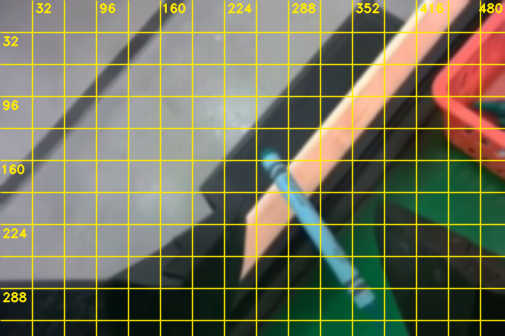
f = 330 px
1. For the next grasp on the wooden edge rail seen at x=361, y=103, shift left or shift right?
right
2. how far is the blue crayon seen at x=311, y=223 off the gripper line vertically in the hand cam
23 mm down
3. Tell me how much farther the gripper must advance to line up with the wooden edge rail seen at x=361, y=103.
84 mm
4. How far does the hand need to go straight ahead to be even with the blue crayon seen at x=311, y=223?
31 mm
